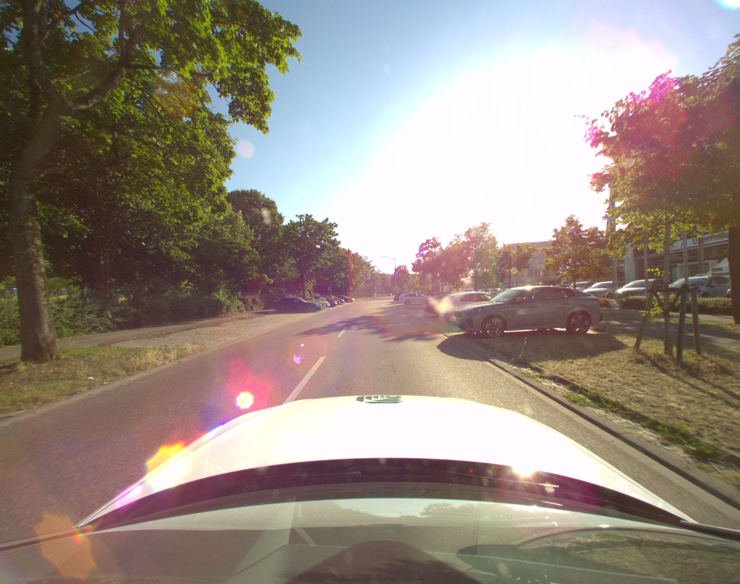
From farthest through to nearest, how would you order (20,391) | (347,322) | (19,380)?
(347,322), (19,380), (20,391)

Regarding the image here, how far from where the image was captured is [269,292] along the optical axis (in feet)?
108

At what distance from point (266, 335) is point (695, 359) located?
1206 centimetres

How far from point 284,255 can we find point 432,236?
17.3 m

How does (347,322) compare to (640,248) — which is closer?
(640,248)

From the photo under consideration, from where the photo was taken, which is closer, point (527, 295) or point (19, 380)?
point (19, 380)

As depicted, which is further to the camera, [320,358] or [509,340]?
[509,340]

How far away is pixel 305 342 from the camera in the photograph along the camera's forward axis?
29.4 feet

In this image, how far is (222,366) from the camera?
21.1 feet

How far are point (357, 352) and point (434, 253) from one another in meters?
19.6

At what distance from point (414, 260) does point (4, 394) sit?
78.4ft

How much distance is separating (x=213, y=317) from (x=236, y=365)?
17.0 metres

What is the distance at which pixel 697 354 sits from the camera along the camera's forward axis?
5.09m

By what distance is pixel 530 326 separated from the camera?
8647 mm

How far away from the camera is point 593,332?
882 cm

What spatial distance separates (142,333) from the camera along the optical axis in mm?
12359

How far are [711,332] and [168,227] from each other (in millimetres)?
21826

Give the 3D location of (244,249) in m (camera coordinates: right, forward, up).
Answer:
(-12.90, 27.38, 4.01)

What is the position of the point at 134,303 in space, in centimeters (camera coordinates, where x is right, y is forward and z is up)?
(-1316, 1516, -71)

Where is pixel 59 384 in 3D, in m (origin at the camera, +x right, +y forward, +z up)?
(-5.95, 5.21, -1.75)

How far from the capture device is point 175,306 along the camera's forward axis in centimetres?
1717

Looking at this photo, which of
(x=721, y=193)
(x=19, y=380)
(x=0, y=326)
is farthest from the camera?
(x=0, y=326)

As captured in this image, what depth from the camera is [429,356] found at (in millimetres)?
6580
